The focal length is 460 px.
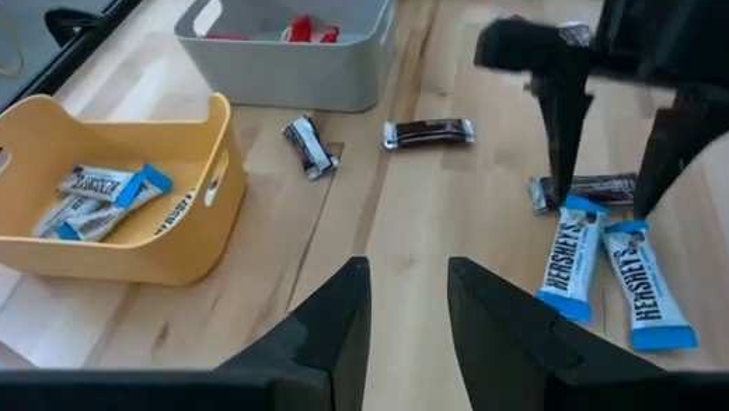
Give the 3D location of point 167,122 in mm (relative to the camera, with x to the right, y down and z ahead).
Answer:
(-165, -70, 380)

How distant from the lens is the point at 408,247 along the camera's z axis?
0.34 metres

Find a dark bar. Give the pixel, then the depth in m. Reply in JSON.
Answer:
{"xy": [589, 191], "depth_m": 0.337}

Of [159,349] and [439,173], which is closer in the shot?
[159,349]

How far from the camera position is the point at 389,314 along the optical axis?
12.20 inches

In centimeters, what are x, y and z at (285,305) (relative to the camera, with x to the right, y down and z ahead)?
(-5.6, 7.0, 32.4)

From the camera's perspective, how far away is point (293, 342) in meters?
0.07

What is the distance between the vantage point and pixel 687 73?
0.650ft

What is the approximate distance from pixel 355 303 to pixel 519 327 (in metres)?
0.03

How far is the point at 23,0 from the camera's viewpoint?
247.3cm

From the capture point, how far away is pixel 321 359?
61mm

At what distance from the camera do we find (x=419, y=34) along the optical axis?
49.6 centimetres

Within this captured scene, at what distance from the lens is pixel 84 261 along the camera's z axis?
0.31m

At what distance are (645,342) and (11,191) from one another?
47.8cm

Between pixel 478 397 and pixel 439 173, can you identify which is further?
pixel 439 173

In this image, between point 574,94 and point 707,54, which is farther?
point 574,94

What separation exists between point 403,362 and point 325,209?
13.7 cm
